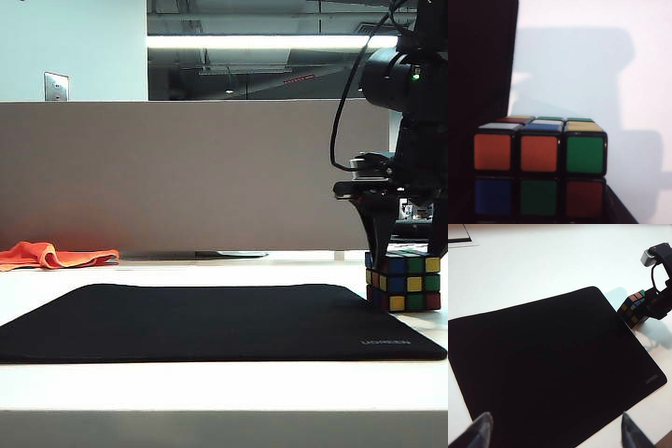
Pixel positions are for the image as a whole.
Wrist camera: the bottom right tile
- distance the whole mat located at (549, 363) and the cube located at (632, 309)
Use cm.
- 22.5 centimetres
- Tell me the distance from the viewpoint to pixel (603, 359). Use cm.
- 42.9 centimetres
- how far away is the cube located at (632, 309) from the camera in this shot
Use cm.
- 46.4 centimetres
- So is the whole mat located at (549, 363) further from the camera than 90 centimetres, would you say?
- nope
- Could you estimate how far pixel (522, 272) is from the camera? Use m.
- 0.506 metres
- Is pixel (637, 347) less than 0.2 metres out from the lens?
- nope
